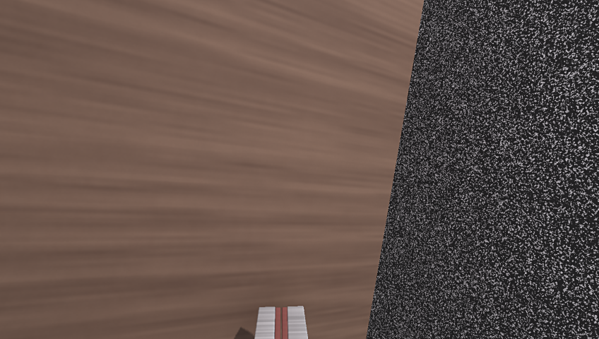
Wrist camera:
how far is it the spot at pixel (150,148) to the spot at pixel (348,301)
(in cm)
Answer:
13.0cm
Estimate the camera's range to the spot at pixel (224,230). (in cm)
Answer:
13.9cm
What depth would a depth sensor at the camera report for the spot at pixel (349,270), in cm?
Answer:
17.4cm
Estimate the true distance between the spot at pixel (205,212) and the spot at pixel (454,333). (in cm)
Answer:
48.7cm
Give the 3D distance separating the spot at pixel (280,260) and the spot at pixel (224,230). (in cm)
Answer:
3.3cm
